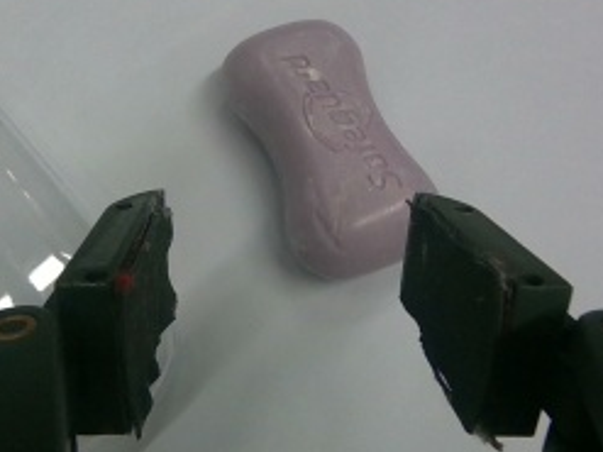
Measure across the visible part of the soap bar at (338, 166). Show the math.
Actual size ≈ 8.9 cm
Edges: (277, 27), (382, 267)
Size in the image = sqrt((382 - 277)^2 + (267 - 27)^2) = 262 px
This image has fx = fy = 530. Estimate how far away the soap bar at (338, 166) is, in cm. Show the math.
Distance from the camera = focal length * actual size / size in the image = 530 * 8.9 / 262 = 18.0 cm
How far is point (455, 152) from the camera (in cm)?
20.3
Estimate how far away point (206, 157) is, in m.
0.20
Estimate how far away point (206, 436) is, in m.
0.16
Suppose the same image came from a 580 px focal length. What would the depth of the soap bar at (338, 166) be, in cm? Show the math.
Distance from the camera = focal length * actual size / size in the image = 580 * 8.9 / 262 = 19.7 cm
